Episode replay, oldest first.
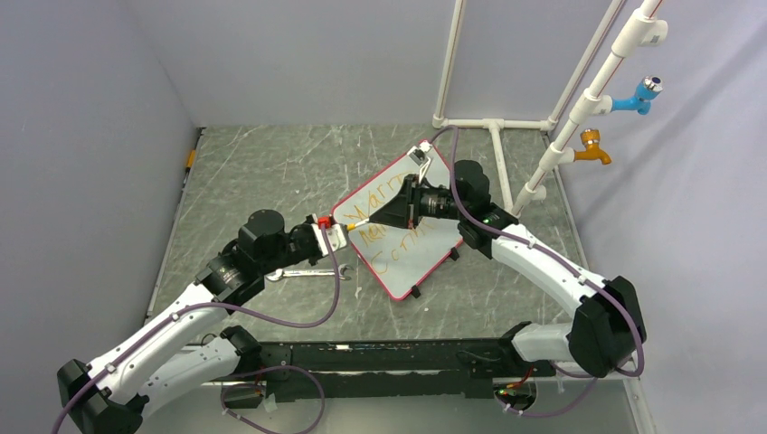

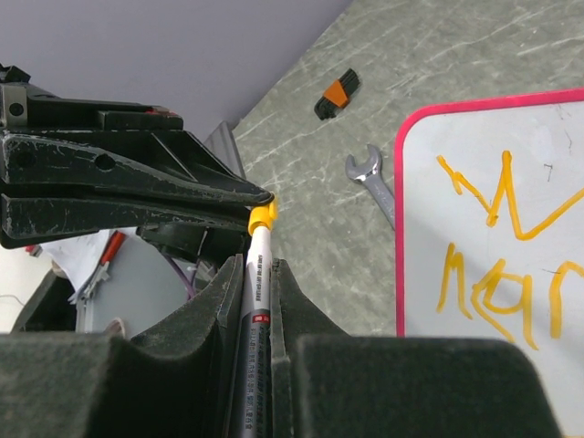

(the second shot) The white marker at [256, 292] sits 4 inches from the camera.
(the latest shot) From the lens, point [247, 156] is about 26 inches away.
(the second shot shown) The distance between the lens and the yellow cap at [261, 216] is 7 inches.
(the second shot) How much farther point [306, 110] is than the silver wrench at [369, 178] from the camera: 6 inches.
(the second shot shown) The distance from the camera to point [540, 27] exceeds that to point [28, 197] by 9 inches.
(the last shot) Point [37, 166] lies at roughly 7 inches from the camera.
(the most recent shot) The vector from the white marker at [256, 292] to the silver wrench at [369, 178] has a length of 15 inches.
